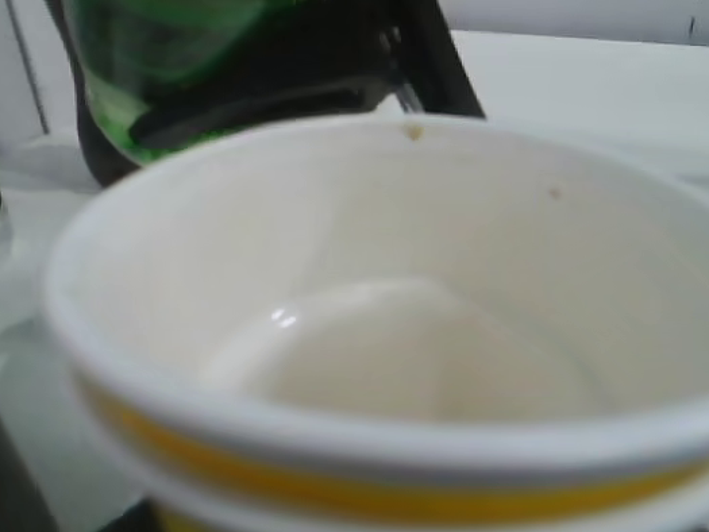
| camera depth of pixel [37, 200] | 36.1 cm |
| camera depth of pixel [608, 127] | 40.6 cm |
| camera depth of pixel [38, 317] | 26.8 cm |
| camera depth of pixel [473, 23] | 65.2 cm |
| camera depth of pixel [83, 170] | 39.4 cm |
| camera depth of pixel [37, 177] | 38.6 cm |
